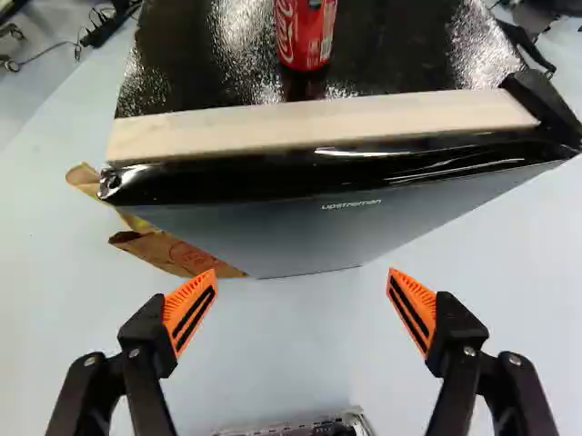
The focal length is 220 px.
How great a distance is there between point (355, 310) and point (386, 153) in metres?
0.836

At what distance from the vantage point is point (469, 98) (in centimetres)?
22.4

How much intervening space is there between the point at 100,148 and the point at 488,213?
2.040 m

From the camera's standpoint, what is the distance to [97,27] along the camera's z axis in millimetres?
1348

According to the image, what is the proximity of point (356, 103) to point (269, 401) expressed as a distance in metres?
0.991

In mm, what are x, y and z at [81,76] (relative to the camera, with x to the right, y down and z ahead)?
(-1391, -963, 1320)

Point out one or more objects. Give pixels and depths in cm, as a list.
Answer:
- red can (305, 33): 19.9 cm
- fridge (264, 227): 29.8 cm

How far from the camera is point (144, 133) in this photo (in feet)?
0.665

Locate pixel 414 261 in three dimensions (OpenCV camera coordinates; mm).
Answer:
(515, 150, 985)

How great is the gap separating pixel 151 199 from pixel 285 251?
11.52 inches

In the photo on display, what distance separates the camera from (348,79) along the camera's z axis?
23.1 cm

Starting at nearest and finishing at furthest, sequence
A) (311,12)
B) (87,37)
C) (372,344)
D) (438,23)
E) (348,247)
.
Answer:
(311,12), (438,23), (348,247), (372,344), (87,37)

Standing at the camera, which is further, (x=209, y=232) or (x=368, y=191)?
(x=209, y=232)

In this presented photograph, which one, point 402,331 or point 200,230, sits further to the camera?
point 402,331

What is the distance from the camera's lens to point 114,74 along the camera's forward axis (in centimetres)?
132.5

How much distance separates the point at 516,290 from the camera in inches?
37.39

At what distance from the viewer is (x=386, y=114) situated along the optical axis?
0.704 ft

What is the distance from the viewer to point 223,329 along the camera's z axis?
886mm
